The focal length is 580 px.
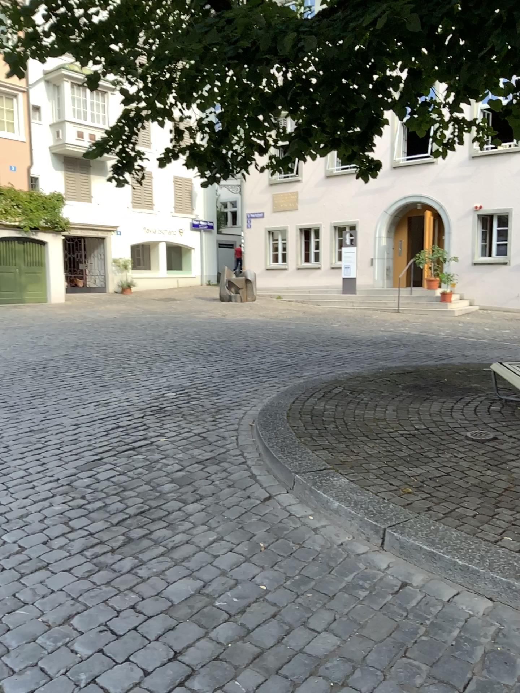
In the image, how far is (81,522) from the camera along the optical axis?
319 cm

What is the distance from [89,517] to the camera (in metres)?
3.25

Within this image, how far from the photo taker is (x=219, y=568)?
8.82 feet

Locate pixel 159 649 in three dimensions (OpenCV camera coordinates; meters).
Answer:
(-0.38, 1.14, 2.14)

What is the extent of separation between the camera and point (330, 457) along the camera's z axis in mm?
3924

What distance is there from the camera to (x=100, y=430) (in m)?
4.80

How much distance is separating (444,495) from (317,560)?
3.11ft

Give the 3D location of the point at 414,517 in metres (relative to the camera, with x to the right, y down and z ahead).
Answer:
(0.79, 0.89, 2.96)

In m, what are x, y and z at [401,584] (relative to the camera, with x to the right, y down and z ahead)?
(0.61, 1.05, 2.51)

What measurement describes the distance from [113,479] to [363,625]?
81.8 inches

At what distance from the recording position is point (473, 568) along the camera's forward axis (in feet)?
8.27

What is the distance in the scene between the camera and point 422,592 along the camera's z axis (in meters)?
2.44

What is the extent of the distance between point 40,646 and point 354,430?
2.88m

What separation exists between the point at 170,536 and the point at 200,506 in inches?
15.4

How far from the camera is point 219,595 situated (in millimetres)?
2473

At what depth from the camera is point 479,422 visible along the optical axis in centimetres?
470
